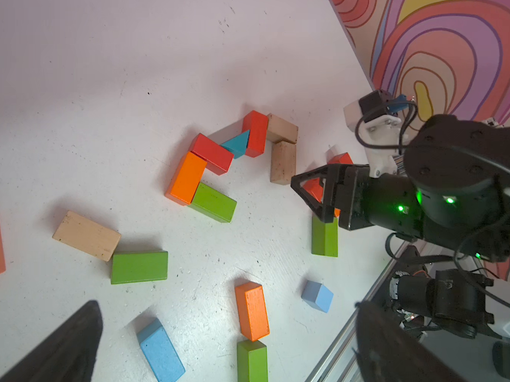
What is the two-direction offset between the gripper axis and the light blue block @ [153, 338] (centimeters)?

Left 7.7 cm, down 19.0 cm

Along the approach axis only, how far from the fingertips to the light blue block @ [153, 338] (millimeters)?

108 mm

